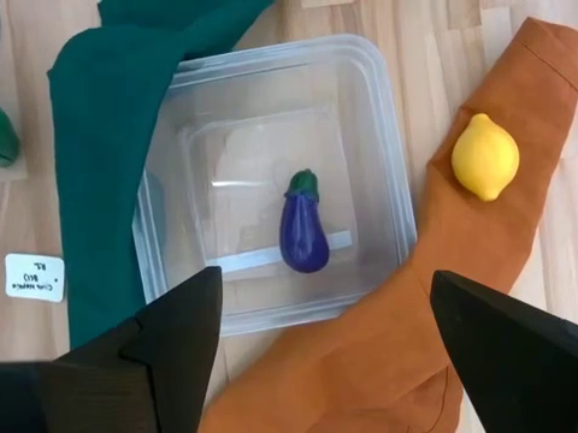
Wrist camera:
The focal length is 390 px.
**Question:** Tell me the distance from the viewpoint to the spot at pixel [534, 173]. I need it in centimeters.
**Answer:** 29.3 cm

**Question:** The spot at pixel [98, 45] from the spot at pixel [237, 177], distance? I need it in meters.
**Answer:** 0.128 m

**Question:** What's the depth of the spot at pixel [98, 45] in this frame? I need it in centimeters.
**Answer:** 24.5 cm

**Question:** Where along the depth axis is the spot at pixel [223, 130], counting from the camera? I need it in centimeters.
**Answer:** 30.6 cm

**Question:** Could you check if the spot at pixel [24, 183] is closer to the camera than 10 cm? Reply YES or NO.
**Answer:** NO

